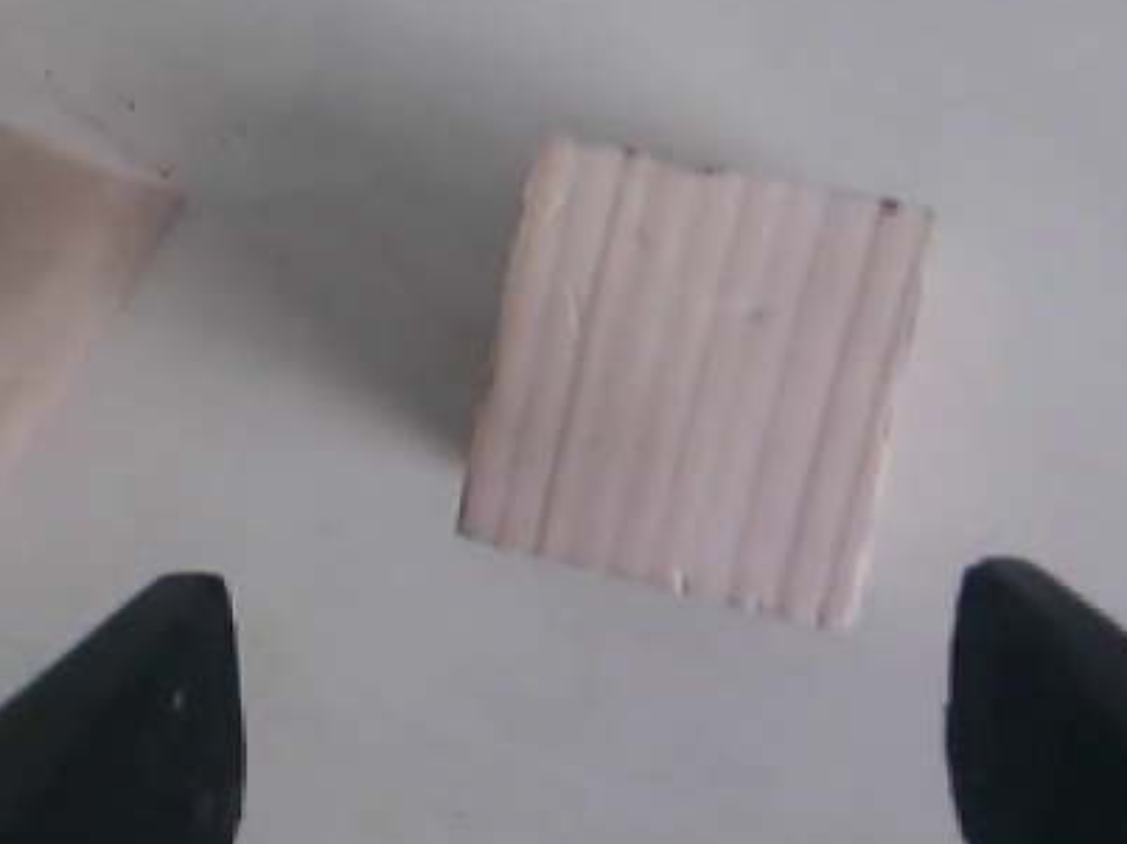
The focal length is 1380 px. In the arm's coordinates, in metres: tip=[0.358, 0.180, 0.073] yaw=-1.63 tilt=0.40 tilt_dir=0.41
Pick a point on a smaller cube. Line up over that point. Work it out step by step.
Smaller cube: at (702, 377)
Spot straight below the gripper: (653, 576)
Offset right in the image ≈ 0.006 m
Offset up in the image ≈ 0.023 m
Image right, in the arm's axes = (cos(yaw), sin(yaw)) = (cos(-1.63), sin(-1.63)) = (-0.059, -0.998)
Image up, in the arm's axes = (-sin(yaw), cos(yaw)) = (0.998, -0.059)
Move = offset right · image right + offset up · image up = 0.006 · (-0.059, -0.998) + 0.023 · (0.998, -0.059) = (0.023, -0.007) m
Target = tip + move = (0.358, 0.180) + (0.023, -0.007) = (0.381, 0.173) m
Length of the move = √(0.023² + (-0.007)²) = 0.024 m
Lined up already (within 0.02 m)? 0.024 ≥ 0.02, so no
